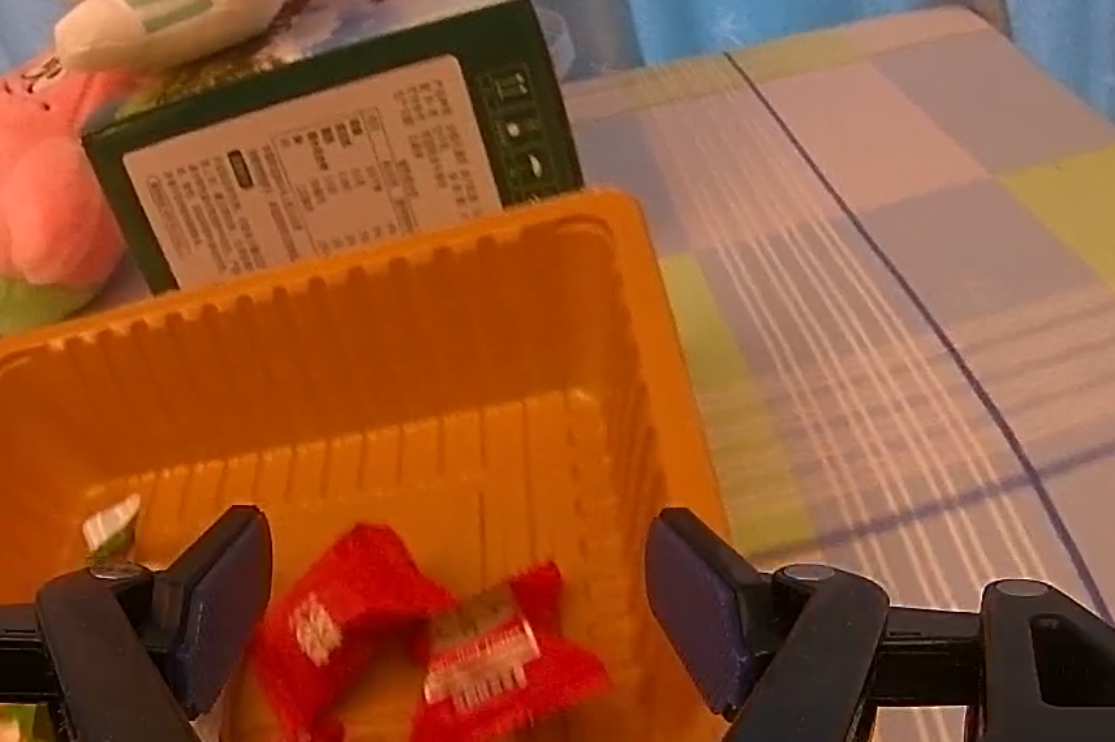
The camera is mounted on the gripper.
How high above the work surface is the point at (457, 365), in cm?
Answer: 2.7 centimetres.
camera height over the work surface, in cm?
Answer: 23.2 centimetres.
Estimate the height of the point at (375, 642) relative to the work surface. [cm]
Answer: 1.6 centimetres.
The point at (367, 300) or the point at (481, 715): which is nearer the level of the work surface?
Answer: The point at (481, 715).
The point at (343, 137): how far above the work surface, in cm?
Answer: 8.9 centimetres.
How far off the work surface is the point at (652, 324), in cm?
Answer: 6.8 centimetres.
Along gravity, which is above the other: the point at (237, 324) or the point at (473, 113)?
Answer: The point at (473, 113).
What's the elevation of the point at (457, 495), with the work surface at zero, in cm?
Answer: 0.0 centimetres.
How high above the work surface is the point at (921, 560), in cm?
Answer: 0.0 centimetres.
